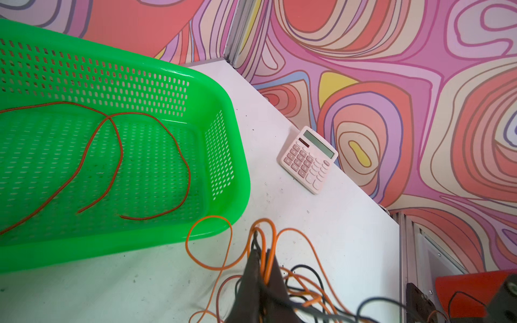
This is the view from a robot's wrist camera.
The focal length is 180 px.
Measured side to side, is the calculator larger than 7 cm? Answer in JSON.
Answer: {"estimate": true}
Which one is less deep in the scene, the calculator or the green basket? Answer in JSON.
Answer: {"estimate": "green basket"}
